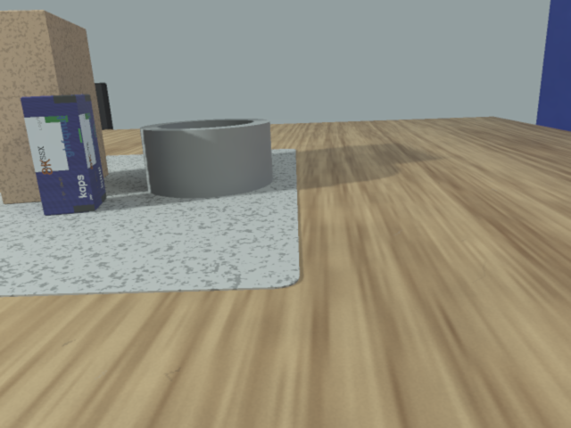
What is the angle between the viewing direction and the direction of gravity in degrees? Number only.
74
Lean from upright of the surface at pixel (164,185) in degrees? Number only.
0
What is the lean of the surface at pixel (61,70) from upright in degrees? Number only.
0
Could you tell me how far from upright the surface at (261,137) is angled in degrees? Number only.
0
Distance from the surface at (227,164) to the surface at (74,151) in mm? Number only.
99
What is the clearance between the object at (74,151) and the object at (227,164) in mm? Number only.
31
